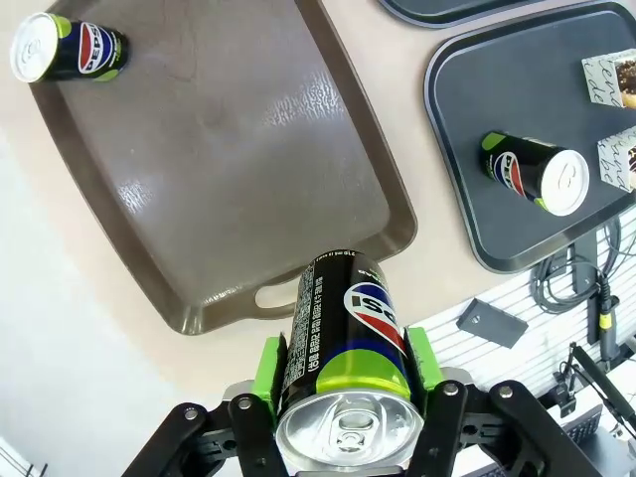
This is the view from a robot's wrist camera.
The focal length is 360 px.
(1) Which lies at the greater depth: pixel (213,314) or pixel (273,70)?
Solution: Pixel (213,314).
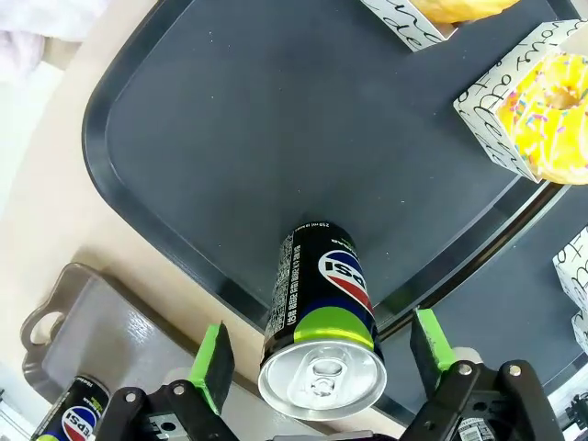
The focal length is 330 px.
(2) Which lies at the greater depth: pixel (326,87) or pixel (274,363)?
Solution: Pixel (326,87).
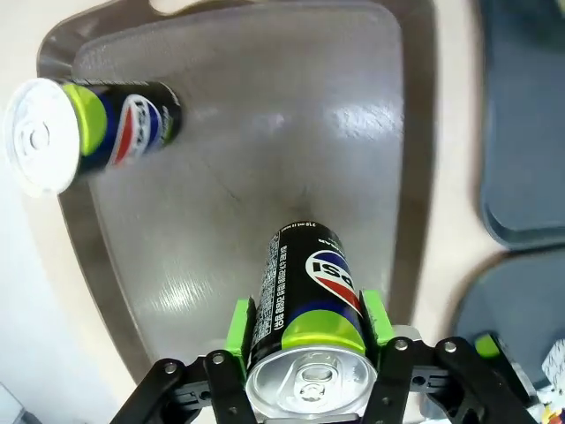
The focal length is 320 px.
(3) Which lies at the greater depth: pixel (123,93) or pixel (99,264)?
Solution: Pixel (99,264).
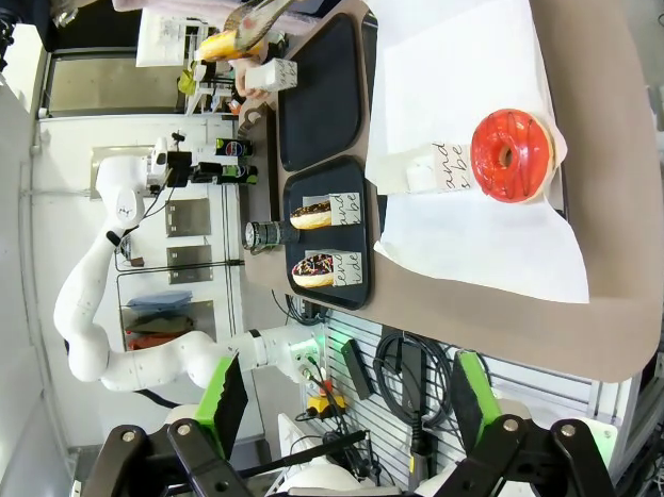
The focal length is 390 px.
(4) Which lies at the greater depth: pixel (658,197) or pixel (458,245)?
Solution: Pixel (458,245).
